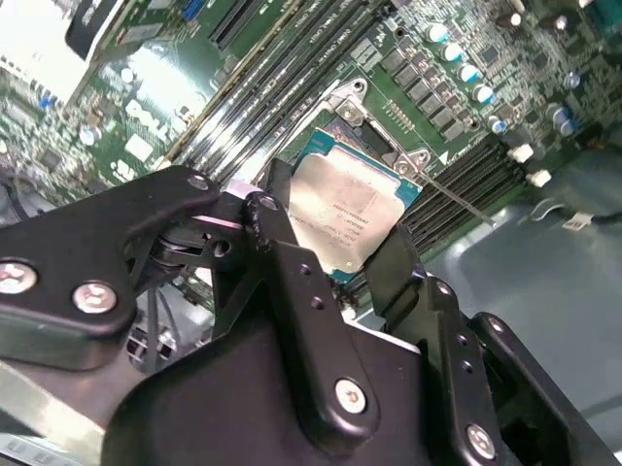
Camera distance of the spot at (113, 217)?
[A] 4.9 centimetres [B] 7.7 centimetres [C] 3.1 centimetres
[B]
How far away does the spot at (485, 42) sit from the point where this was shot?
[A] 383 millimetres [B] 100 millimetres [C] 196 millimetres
[C]
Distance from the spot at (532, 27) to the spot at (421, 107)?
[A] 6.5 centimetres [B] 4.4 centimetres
[A]
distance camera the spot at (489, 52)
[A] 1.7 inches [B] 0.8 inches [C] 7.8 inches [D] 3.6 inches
[C]
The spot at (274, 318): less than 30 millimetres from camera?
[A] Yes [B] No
[B]
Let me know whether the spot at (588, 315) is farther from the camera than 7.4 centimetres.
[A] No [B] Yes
[B]
